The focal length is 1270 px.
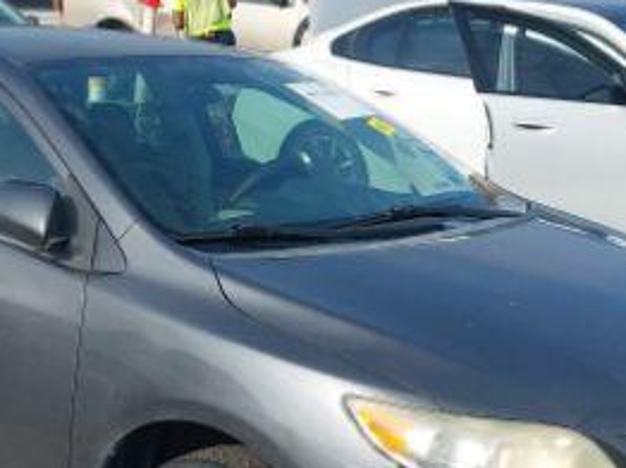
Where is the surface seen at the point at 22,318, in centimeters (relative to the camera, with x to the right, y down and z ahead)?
(-77, 22, 333)

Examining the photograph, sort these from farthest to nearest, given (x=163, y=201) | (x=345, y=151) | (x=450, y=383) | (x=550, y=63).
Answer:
(x=550, y=63), (x=345, y=151), (x=163, y=201), (x=450, y=383)

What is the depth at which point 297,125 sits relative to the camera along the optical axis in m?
4.14

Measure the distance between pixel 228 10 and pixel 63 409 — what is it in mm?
10405

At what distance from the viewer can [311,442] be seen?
9.08 feet

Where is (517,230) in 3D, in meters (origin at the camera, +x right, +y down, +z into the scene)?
(0.61, -0.01, 3.93)

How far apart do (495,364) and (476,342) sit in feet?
0.32

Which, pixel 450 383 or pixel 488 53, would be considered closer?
pixel 450 383

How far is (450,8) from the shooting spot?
26.3 ft

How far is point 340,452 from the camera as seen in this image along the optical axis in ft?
8.97

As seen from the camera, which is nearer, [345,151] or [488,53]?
[345,151]

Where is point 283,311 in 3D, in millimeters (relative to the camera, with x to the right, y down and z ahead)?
(-70, 182, 2998)

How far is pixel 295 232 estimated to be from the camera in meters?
3.49

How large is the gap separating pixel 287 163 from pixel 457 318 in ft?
3.31

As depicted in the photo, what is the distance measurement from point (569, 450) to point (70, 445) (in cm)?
128

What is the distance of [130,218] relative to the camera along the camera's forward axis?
3.28 meters

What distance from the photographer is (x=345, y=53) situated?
8372mm

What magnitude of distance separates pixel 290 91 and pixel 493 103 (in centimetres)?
355

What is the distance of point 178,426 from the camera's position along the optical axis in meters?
3.10

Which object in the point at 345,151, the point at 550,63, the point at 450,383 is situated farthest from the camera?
the point at 550,63

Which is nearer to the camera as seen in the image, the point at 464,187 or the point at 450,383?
the point at 450,383

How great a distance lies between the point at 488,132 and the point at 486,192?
10.8 ft

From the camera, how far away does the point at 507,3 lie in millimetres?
7894
